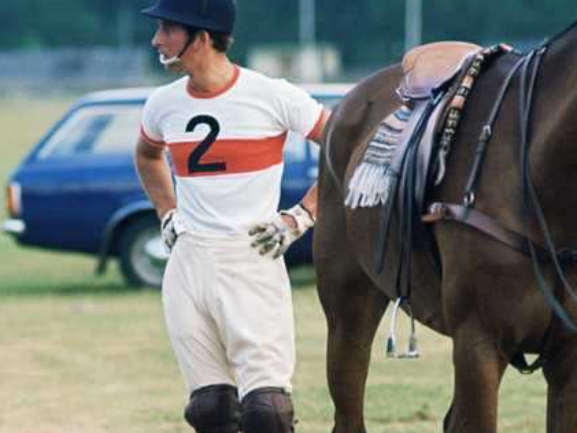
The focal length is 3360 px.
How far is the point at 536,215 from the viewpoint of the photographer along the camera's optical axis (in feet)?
33.5

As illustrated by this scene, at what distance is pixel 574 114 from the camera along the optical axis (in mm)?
10028

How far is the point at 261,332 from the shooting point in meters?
12.7

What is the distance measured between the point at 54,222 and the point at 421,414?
12.5 metres

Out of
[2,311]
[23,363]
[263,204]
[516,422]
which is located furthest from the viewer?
[2,311]

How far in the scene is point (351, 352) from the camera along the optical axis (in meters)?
12.6

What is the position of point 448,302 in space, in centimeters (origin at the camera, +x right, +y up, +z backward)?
(50, -27, -1052)

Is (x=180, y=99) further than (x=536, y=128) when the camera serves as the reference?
Yes

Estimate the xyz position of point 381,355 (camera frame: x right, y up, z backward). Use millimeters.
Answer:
(702, -1048, -25331)

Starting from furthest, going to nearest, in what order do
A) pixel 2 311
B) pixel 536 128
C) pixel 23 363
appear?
1. pixel 2 311
2. pixel 23 363
3. pixel 536 128

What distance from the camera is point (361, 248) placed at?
12.2m

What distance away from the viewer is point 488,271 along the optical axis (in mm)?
10315

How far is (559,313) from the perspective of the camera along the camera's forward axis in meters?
10.2

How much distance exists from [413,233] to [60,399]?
1143 cm

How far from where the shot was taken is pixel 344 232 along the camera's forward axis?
41.6 ft

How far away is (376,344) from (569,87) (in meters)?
16.6

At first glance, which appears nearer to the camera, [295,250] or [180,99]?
[180,99]

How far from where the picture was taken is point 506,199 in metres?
10.3

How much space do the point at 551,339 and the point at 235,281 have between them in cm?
237

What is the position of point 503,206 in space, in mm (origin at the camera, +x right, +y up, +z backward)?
(661, 32, -10341)

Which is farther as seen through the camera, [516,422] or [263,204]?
[516,422]

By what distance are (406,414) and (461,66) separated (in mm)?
9413

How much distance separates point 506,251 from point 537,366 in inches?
29.8
